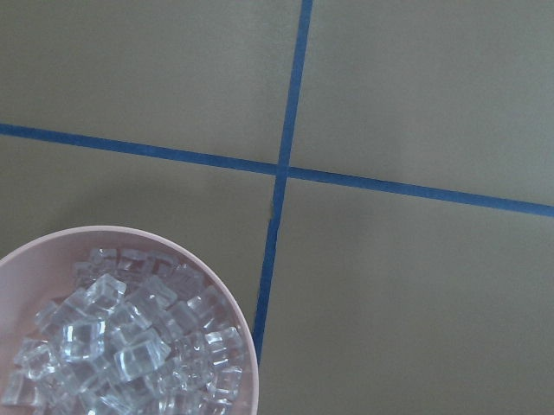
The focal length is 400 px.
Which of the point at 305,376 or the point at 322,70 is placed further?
the point at 322,70

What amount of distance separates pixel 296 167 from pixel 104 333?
0.674 feet

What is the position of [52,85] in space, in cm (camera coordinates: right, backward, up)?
(-20.6, -36.4, 11.1)

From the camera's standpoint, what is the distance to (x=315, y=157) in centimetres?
36.7

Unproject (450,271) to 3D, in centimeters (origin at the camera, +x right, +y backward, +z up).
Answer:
(15.6, -36.1, -5.9)

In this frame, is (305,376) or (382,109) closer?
(305,376)

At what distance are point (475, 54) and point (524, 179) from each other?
0.127 meters

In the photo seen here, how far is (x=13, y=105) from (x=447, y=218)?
407 mm

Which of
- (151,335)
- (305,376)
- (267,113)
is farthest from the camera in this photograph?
(267,113)

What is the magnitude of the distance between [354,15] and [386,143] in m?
0.127

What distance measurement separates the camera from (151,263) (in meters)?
0.303

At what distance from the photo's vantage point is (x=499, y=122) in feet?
1.237

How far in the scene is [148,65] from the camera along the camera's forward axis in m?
0.369

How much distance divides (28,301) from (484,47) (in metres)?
0.454

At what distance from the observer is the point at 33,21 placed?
370mm

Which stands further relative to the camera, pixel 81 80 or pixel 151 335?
pixel 81 80

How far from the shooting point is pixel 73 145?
1.178 ft

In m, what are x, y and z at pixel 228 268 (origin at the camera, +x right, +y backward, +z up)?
(-0.044, -0.353, -0.055)

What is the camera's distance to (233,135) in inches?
14.40

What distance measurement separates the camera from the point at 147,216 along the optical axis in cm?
35.5

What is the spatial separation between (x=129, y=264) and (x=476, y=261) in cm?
29.9

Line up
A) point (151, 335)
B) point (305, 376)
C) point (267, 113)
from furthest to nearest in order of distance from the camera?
point (267, 113) > point (305, 376) > point (151, 335)

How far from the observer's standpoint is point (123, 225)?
354 millimetres
